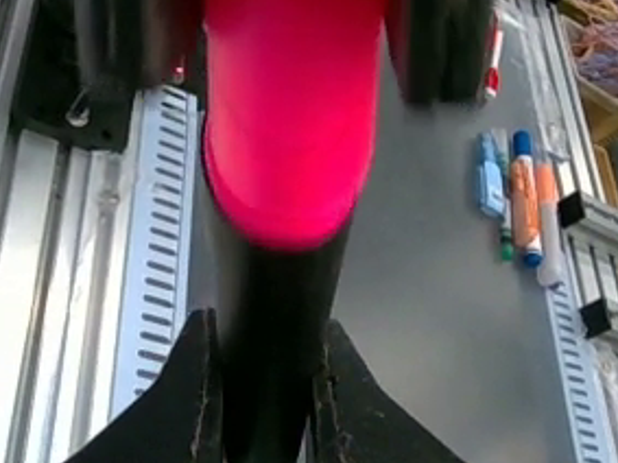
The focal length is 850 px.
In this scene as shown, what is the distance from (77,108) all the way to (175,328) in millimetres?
142

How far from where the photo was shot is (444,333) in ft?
2.041

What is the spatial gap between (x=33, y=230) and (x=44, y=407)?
0.321 ft

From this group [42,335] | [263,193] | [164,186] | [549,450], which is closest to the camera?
[263,193]

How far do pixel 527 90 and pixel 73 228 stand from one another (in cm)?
54.7

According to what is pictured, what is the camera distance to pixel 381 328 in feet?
1.920

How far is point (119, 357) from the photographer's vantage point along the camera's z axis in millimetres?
452

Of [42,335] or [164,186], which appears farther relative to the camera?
[164,186]

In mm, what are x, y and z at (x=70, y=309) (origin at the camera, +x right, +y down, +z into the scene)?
(-126, 41, 448)

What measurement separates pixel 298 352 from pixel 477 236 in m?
0.603

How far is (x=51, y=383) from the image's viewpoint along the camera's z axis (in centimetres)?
42.3

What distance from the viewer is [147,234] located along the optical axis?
49.8cm

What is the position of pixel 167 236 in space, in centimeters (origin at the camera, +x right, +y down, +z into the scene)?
(-8.5, 0.3, 50.6)

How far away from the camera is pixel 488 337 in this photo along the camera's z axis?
25.63 inches

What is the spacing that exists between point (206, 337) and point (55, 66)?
0.421 meters

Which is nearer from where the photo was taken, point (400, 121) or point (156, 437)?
point (156, 437)

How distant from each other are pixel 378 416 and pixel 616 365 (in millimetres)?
700

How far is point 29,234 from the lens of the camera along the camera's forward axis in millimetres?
454

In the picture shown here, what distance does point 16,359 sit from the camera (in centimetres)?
41.8

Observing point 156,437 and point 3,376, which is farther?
point 3,376

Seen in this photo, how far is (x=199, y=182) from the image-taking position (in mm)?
542

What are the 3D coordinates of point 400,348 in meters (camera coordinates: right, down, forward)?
(0.062, 0.080, 0.588)

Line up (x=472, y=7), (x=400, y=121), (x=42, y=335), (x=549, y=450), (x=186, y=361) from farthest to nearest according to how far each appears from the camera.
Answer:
(x=400, y=121) > (x=549, y=450) > (x=42, y=335) > (x=186, y=361) > (x=472, y=7)
